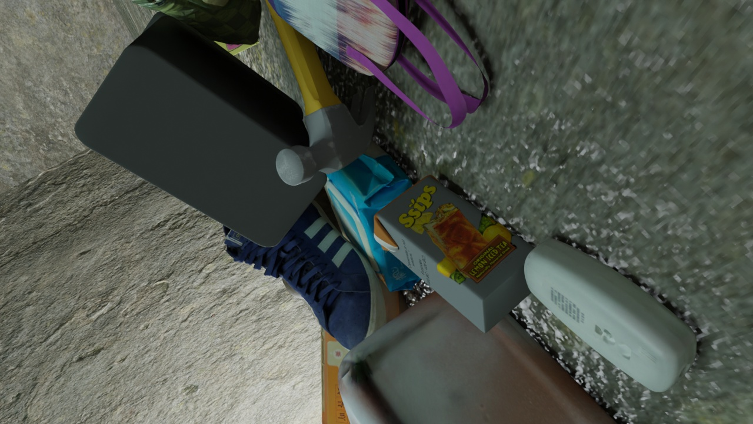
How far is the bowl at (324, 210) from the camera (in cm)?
77.4
